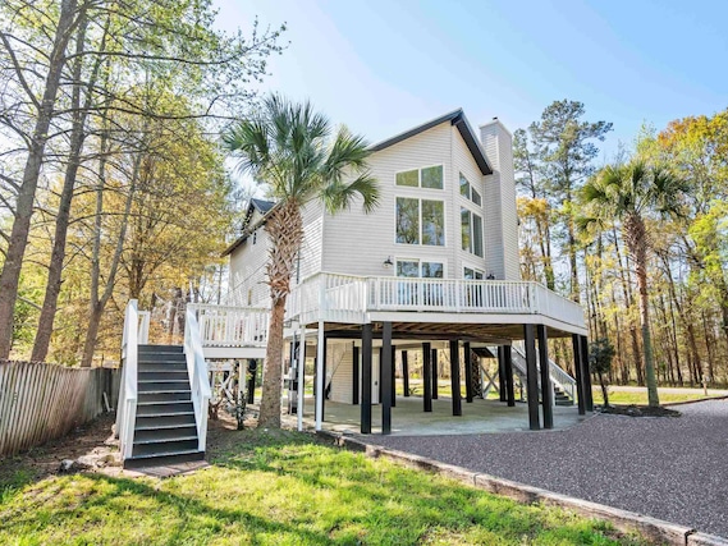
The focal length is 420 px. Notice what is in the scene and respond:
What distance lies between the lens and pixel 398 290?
393 inches

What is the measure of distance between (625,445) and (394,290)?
5.46 m

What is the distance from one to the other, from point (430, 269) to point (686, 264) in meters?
19.3

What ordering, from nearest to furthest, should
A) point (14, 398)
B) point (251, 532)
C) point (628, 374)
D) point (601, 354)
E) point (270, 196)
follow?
point (251, 532), point (14, 398), point (270, 196), point (601, 354), point (628, 374)

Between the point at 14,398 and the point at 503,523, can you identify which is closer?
the point at 503,523

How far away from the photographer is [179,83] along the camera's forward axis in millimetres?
8298

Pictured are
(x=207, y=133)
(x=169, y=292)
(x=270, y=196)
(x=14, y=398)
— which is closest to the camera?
(x=14, y=398)

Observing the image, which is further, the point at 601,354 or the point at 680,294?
the point at 680,294

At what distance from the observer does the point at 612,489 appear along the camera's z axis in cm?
507

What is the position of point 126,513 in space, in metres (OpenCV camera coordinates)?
(-2.35, 2.38, 4.23)

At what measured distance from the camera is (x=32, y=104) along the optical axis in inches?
274

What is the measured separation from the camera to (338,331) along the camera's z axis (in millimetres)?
11572

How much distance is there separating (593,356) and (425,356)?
6.06 meters

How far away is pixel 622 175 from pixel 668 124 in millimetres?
14440

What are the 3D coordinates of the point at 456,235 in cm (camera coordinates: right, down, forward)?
(317, -127, 1421)

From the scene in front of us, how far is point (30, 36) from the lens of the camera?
7.68 metres

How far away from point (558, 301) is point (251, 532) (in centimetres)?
1028

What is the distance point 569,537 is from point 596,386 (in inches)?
1022

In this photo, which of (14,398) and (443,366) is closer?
(14,398)

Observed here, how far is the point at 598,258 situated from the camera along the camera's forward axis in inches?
1000

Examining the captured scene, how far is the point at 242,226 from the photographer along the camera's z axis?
21312 mm

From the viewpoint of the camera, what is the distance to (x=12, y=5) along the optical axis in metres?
6.81

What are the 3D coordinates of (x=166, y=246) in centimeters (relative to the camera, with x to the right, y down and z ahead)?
(-766, -105, 1660)
